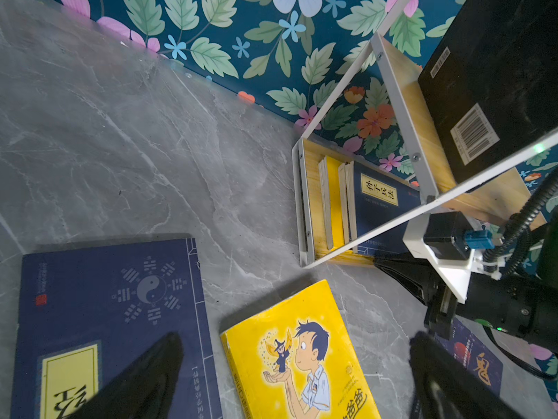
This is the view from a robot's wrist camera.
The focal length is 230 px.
If the camera were centred on the navy book @ (105, 299) and should pan to centre the yellow cartoon book @ (298, 376), which pan direction would be an error, left or right? -> left
If the arm must stay on the far side of the yellow cartoon book @ (298, 376) from the navy book @ (105, 299), which side of the yellow cartoon book @ (298, 376) should it be on, right or left? -> right
